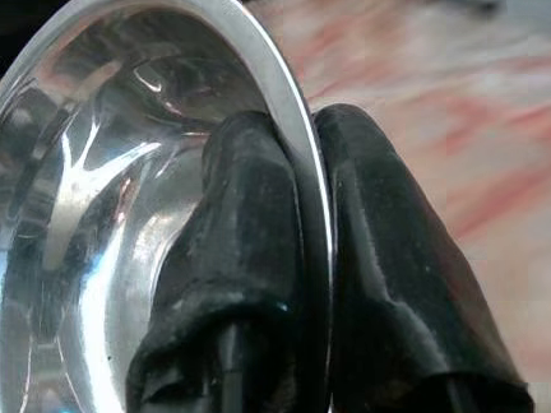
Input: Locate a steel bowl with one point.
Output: (x=66, y=250)
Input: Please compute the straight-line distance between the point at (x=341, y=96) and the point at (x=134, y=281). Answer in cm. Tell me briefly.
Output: Roughly 36.4 centimeters.
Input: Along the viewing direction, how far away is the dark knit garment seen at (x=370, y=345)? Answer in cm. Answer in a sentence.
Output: This photo doesn't show any dark knit garment.
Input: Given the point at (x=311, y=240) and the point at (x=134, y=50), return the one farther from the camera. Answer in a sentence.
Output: It would be the point at (x=134, y=50).
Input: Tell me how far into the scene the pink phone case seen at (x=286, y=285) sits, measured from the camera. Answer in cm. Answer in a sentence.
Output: I'd need a view that shows the pink phone case, and this one doesn't.
